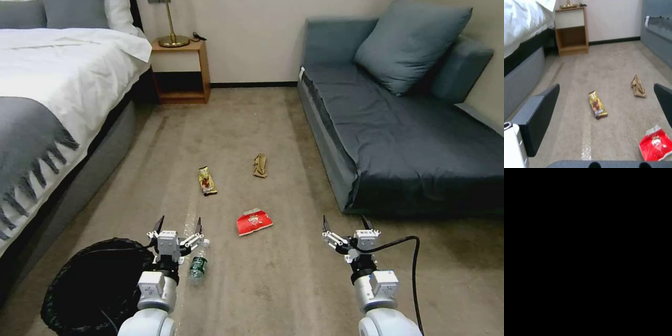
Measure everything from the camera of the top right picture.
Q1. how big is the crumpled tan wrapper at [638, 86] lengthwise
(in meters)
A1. 0.143 meters

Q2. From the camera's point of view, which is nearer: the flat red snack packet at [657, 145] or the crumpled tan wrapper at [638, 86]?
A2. The flat red snack packet

